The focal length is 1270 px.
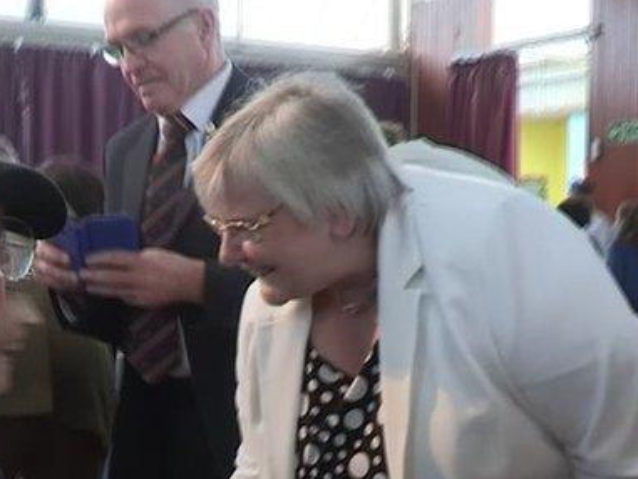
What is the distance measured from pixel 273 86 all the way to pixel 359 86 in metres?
9.16

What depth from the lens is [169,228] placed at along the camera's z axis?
105 inches

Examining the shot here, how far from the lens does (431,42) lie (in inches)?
442

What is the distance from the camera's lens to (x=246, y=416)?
2165 millimetres

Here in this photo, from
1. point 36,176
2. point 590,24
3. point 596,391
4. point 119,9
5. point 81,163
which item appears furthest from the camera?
point 590,24

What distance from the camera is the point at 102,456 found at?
11.7ft

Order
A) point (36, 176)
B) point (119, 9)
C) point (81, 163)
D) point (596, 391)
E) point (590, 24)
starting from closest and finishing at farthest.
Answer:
point (36, 176)
point (596, 391)
point (119, 9)
point (81, 163)
point (590, 24)

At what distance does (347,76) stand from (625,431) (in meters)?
9.38

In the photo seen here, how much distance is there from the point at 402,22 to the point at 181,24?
8737mm

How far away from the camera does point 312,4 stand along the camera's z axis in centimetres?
1121

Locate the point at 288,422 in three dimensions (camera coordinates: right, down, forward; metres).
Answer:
(-0.05, 0.30, 2.05)

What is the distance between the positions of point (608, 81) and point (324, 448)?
25.9 feet

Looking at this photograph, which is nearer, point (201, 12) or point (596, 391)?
point (596, 391)

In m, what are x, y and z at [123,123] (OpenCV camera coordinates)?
(-1.53, -0.91, 9.97)

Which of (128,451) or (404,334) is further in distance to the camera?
(128,451)

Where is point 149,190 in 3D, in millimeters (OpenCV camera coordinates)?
(-364, -106, 2742)

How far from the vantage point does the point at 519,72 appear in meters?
11.0

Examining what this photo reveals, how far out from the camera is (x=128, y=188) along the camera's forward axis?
281cm

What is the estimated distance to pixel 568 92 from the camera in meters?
11.7

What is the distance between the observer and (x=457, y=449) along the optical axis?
72.0 inches

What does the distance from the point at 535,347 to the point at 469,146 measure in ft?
30.7

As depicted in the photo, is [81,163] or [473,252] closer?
[473,252]

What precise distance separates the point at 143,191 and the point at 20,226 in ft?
4.52
